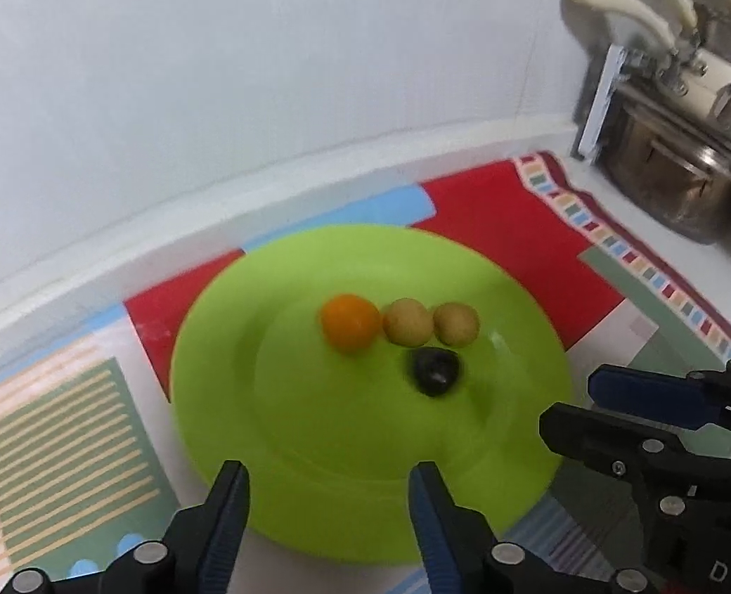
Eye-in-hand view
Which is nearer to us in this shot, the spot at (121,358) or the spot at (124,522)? the spot at (124,522)
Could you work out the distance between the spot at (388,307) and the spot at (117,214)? 170 mm
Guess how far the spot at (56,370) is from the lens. 208 mm
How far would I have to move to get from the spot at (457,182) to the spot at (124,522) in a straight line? 348 mm
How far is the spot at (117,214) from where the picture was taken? 224 mm
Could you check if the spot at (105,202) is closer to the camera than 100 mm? no
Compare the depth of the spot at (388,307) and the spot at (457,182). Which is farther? the spot at (457,182)
